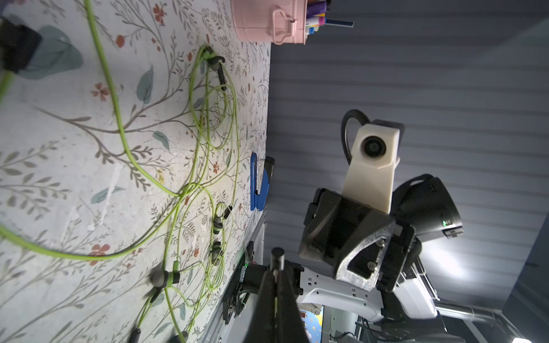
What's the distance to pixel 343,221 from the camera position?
approximately 19 centimetres
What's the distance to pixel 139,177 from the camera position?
approximately 16 centimetres
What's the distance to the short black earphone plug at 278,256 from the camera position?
approximately 9 centimetres
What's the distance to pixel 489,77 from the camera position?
approximately 56 centimetres
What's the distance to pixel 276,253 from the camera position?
approximately 9 centimetres
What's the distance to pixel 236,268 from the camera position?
approximately 45 centimetres
